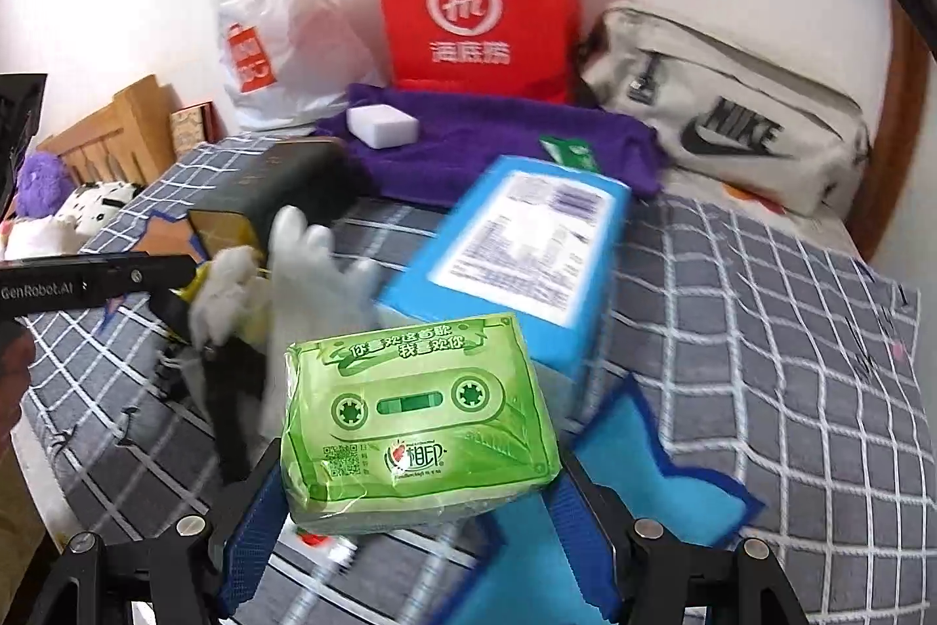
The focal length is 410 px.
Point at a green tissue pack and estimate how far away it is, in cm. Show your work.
Position in the image: (410, 425)
Edge pixels: (281, 446), (544, 404)
Span in the image = sqrt((544 - 281)**2 + (446 - 404)**2) = 266 px
True span ~ 7.1 cm
Distance = focal length * true span / span in the image = 410 * 7.1 / 266 = 10.9 cm
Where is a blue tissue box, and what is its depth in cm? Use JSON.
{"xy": [530, 238], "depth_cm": 18.8}
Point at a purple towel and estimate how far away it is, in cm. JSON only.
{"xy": [464, 132], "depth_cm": 40.7}
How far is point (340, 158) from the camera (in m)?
0.300
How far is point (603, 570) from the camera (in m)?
0.065
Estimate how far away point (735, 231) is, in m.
0.269
